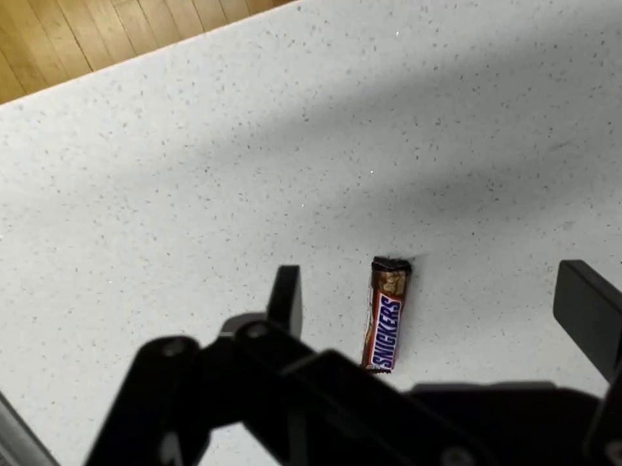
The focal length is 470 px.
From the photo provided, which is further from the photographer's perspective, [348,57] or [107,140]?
[107,140]

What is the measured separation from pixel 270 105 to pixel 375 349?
224 millimetres

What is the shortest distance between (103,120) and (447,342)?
13.60 inches

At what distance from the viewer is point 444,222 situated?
1.270 feet

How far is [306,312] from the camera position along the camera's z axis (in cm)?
42.3

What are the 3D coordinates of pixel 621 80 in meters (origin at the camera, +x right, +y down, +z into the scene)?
(0.232, -0.114, 0.339)

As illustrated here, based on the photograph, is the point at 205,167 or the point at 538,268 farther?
the point at 538,268

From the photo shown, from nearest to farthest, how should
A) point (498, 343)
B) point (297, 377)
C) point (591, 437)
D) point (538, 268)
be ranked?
point (591, 437) → point (297, 377) → point (538, 268) → point (498, 343)

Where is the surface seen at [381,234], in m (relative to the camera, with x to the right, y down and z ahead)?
(0.059, 0.001, 0.392)

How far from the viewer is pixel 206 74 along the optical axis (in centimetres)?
34.1

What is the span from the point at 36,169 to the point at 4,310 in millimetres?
138

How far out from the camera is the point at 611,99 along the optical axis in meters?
0.34

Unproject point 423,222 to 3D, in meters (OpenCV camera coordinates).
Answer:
(0.093, -0.009, 0.387)

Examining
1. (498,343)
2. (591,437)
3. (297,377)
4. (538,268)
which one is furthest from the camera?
(498,343)

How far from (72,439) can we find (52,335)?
126mm

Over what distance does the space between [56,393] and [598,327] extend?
18.85 inches

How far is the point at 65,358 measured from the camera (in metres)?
0.44

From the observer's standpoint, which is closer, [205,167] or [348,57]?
[348,57]

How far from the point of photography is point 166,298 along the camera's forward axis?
0.42 m

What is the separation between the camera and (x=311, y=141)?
0.36m

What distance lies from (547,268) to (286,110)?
0.861ft

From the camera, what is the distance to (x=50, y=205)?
38.3 centimetres

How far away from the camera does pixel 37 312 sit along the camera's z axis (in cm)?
42.4
